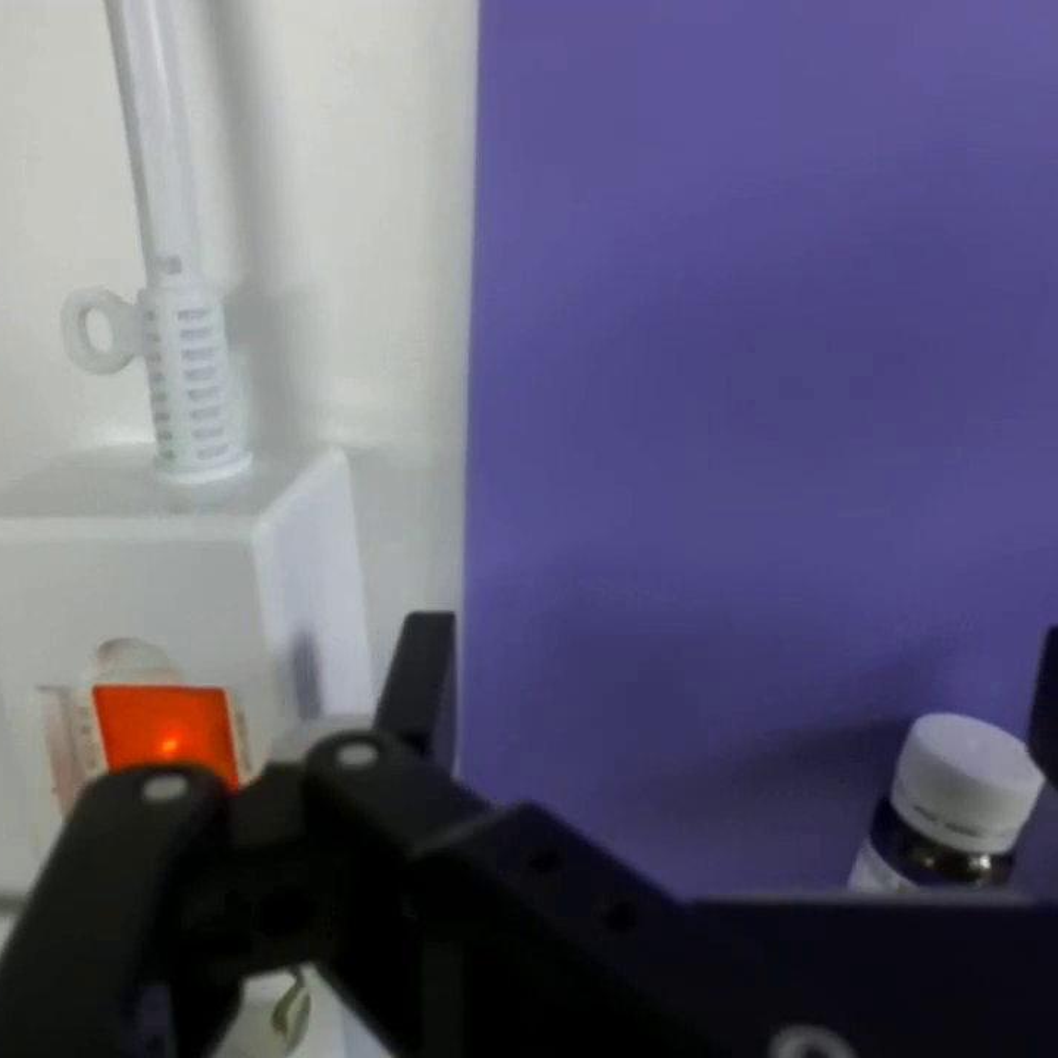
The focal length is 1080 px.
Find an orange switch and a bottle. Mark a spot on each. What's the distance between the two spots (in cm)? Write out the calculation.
Orange switch: at (162, 722), depth ≈ 16.7 cm
Bottle: at (964, 788), depth ≈ 17.6 cm
Offset across the image ≈ 12.8 cm
Depth offset = 17.6 - 16.7 = 0.9 cm
Total distance = √(offset across the image² + depth offset²) = √(12.8² + 0.9²) = 12.8 cm
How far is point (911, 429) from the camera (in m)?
0.174
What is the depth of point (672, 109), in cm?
16.1
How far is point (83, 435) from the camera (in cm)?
19.1
